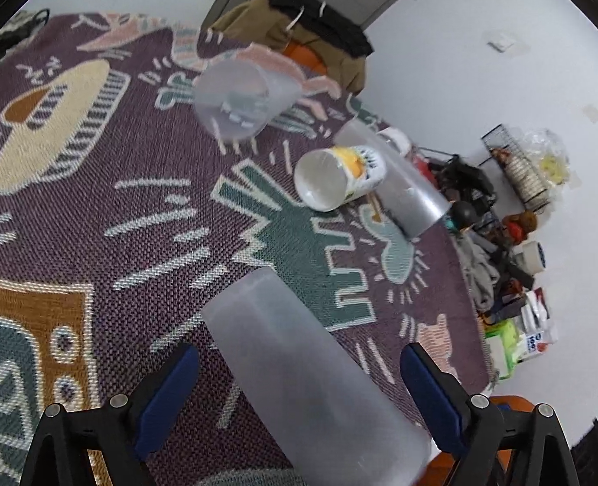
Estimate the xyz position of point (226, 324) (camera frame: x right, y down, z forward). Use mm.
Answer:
(-38, 42, 129)

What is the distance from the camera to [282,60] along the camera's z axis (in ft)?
1.241

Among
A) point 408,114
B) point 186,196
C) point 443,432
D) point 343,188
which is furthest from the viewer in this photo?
point 408,114

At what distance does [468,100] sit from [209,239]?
1128 millimetres

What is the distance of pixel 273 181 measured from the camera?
10.50 inches

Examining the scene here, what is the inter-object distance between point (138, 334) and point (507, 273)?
67.4 centimetres

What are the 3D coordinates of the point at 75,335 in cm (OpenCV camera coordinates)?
(-13.0, 4.9, 10.7)

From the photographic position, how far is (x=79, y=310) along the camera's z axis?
115mm

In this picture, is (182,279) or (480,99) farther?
(480,99)

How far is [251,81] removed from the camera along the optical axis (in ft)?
0.694

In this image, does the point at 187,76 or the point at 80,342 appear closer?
the point at 80,342

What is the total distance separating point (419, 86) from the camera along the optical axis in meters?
1.001

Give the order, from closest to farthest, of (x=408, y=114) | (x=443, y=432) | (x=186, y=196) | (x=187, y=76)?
(x=443, y=432) < (x=186, y=196) < (x=187, y=76) < (x=408, y=114)

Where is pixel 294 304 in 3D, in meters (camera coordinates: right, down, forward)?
(-0.002, 0.033, 0.140)

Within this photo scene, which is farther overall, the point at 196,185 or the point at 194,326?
the point at 196,185

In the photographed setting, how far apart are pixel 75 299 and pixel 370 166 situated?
0.292 metres

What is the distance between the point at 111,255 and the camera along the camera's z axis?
0.470ft

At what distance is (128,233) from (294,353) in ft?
0.446

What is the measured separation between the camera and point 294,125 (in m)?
0.351

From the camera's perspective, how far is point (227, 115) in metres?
0.237

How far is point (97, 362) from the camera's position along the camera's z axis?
0.354 ft

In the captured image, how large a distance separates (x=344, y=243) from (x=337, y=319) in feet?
0.293

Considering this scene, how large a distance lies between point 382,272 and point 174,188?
0.236 meters
